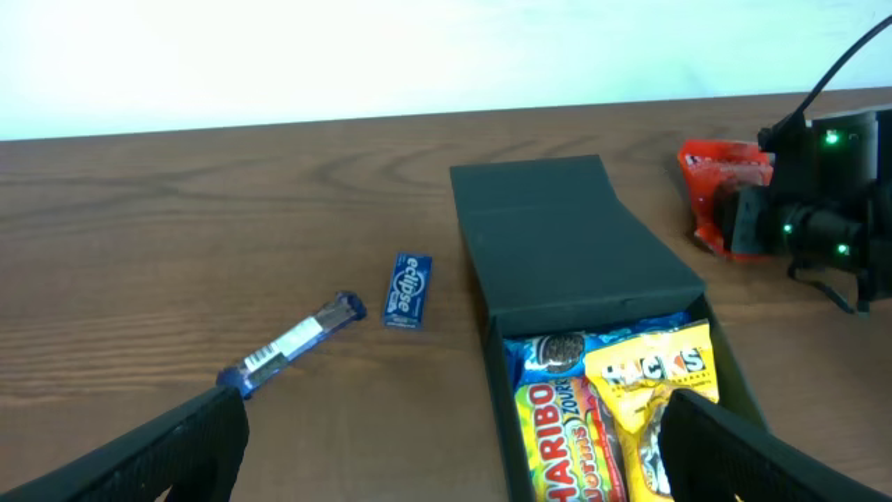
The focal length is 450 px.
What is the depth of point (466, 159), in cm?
58.8
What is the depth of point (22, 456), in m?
0.386
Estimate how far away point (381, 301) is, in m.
0.477
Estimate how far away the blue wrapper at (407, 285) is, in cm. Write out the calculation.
Physical span ≈ 7.9 cm
Edge pixels: (401, 327), (413, 254)
Span in the image = √((413 − 401)² + (327 − 254)²) = 74 px
Distance = focal length × physical span / span in the image = 450 × 7.9 / 74 = 48.0 cm
